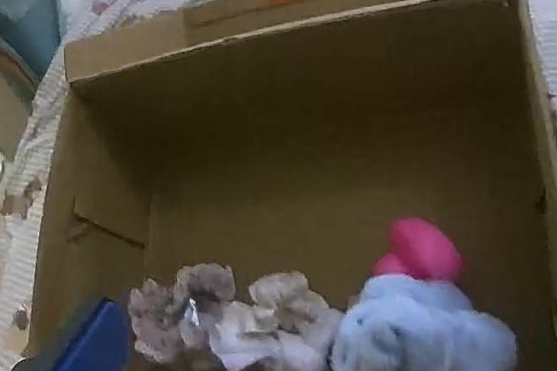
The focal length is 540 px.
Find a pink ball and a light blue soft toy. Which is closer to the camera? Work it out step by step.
Pink ball: at (420, 249), depth ≈ 27.1 cm
Light blue soft toy: at (416, 340), depth ≈ 19.8 cm
Comparison: 19.8 < 27.1
Closer to the camera: light blue soft toy
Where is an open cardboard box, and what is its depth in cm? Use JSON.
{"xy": [289, 105], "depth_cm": 35.2}
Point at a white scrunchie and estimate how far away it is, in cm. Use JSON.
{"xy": [272, 323], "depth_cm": 28.4}
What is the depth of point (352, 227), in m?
0.33
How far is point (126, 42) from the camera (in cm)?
38.9
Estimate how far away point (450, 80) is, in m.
0.32
